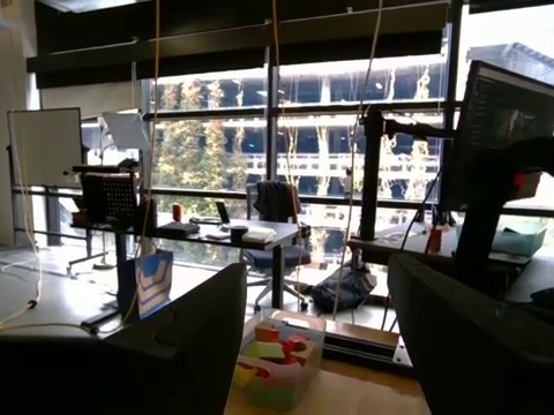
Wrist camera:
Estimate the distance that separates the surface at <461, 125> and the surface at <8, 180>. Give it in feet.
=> Straight-line distance, the surface at <461, 125> to the surface at <8, 180>: 17.4 ft.
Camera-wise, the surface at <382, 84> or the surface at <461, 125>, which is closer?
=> Checking the surface at <382, 84> against the surface at <461, 125>, the one with less depth is the surface at <461, 125>.
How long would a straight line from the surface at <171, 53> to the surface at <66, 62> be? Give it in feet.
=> The segment joining the surface at <171, 53> and the surface at <66, 62> has a length of 4.7 ft.
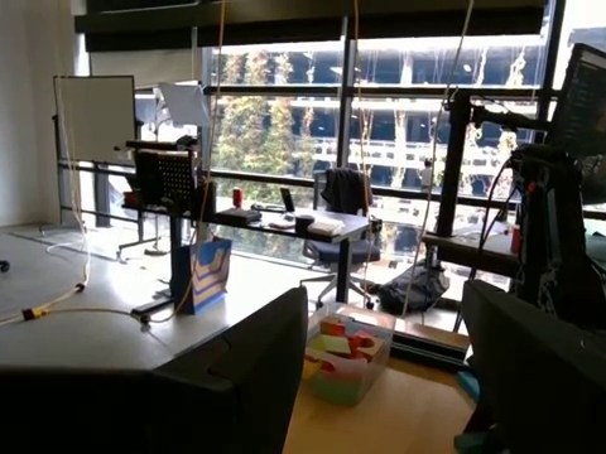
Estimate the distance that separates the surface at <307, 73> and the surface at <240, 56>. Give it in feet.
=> Straight-line distance, the surface at <307, 73> to the surface at <240, 56>: 2.3 ft.
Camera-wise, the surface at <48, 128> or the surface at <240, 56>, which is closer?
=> Checking the surface at <48, 128> against the surface at <240, 56>, the one with less depth is the surface at <240, 56>.
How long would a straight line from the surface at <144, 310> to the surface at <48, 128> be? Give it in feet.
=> The segment joining the surface at <144, 310> and the surface at <48, 128> has a length of 10.0 ft.
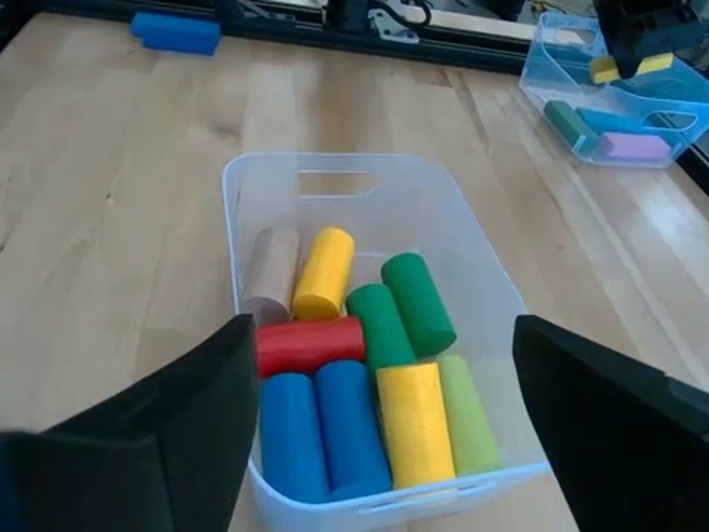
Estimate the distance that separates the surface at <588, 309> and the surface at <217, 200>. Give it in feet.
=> Straight-line distance, the surface at <588, 309> to the surface at <217, 200>: 0.9 ft.
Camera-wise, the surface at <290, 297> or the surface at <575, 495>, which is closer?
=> Checking the surface at <290, 297> against the surface at <575, 495>, the one with less depth is the surface at <575, 495>.
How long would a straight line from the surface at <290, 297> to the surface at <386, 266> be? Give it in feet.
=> The segment joining the surface at <290, 297> and the surface at <386, 266> has a length of 0.2 ft.
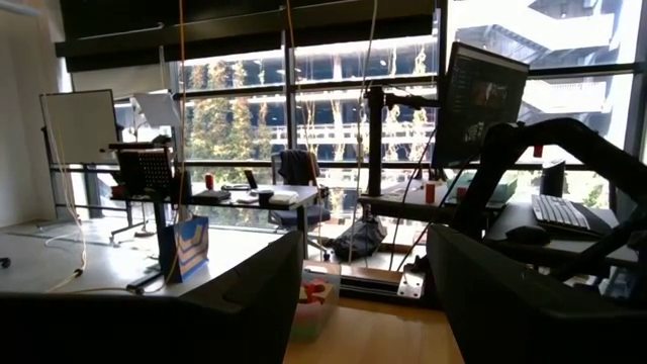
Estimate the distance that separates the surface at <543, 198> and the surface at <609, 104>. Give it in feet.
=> Straight-line distance, the surface at <543, 198> to the surface at <609, 104>: 7.8 ft.
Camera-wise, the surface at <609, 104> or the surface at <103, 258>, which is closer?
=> Checking the surface at <609, 104> against the surface at <103, 258>, the one with less depth is the surface at <609, 104>.
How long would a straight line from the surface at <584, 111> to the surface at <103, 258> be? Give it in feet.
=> The segment joining the surface at <584, 111> and the surface at <103, 258> has a length of 16.1 ft.
